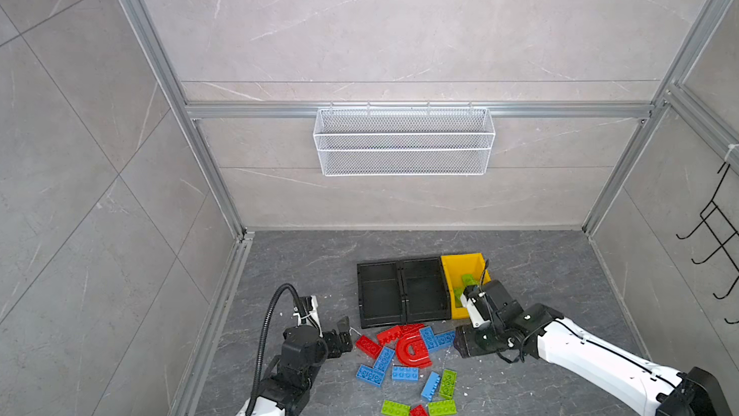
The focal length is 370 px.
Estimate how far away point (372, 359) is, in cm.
92.9
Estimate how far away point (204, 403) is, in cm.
87.3
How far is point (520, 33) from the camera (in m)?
0.813
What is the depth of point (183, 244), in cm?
96.6
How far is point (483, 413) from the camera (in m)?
0.857
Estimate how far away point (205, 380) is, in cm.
91.3
